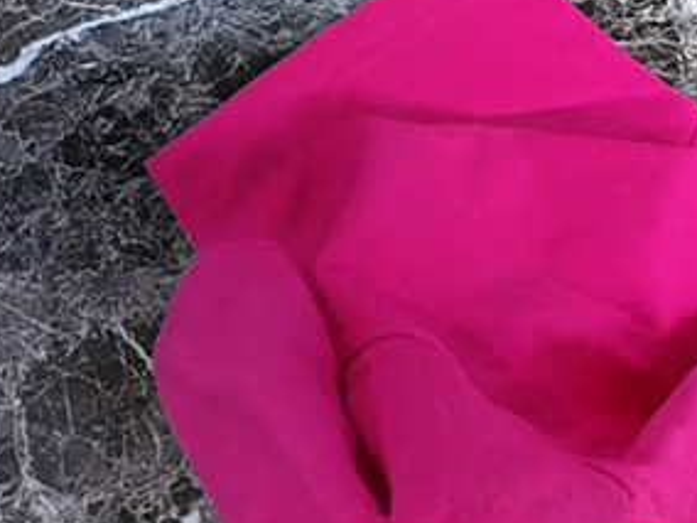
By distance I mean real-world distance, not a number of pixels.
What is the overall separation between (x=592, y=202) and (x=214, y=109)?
13.9 centimetres

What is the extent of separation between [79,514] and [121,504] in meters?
0.017

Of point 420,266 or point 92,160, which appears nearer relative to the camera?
point 420,266

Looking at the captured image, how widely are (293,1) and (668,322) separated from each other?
0.604 ft

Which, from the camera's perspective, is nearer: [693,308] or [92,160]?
[693,308]

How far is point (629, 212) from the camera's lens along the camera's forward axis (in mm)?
271

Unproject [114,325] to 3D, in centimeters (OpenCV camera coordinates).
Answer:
(-8.5, 2.4, 30.0)

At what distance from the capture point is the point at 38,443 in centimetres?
29.4

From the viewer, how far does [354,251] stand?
0.893ft

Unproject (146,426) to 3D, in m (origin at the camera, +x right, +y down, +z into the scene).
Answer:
(-0.073, 0.060, 0.296)

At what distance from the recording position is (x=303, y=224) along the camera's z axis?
0.281 metres

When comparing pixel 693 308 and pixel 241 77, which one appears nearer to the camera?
pixel 693 308

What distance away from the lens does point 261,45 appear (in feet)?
1.026

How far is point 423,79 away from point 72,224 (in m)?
0.142

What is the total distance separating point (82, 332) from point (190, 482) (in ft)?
0.219

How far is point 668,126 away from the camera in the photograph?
30.4 cm

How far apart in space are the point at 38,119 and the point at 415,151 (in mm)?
146

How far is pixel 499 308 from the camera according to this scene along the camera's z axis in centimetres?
27.3

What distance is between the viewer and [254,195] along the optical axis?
297 millimetres

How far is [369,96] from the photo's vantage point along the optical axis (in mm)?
307

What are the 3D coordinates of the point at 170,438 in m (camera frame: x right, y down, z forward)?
(-0.064, 0.064, 0.296)
